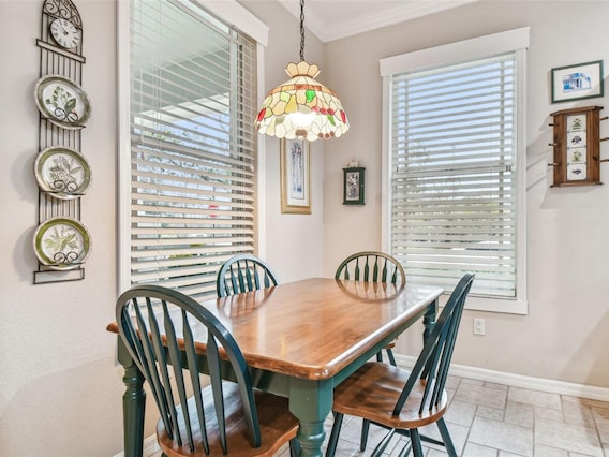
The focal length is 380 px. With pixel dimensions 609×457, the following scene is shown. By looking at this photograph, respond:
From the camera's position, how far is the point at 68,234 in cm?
158

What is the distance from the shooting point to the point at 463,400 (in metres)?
2.44

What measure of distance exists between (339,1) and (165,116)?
5.82ft

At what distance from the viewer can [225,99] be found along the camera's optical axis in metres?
2.48

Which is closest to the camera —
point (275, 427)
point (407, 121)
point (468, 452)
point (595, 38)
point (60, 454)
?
point (275, 427)

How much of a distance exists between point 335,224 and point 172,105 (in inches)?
68.8

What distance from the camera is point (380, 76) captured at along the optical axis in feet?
10.4

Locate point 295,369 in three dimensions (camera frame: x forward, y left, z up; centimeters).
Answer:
(99, 2, -36)

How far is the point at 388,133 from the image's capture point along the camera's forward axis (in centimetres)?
313

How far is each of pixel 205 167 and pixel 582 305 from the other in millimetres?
2568

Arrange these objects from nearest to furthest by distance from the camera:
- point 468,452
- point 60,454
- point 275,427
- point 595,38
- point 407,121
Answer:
point 275,427 < point 60,454 < point 468,452 < point 595,38 < point 407,121

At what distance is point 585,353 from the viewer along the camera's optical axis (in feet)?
8.05

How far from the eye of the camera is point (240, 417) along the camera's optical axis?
1.29 meters

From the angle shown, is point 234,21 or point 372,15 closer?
point 234,21

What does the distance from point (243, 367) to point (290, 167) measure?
215 centimetres

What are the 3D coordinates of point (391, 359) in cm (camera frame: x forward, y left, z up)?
(241, -55, -83)

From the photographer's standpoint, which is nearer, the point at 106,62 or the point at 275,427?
the point at 275,427

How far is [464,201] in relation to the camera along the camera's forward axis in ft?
9.32

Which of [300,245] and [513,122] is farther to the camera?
[300,245]

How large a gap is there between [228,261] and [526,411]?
2005 millimetres

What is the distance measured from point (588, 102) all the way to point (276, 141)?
2.09 metres

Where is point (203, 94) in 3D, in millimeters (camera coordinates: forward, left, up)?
(2319, 605, 799)

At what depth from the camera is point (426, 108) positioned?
2990mm
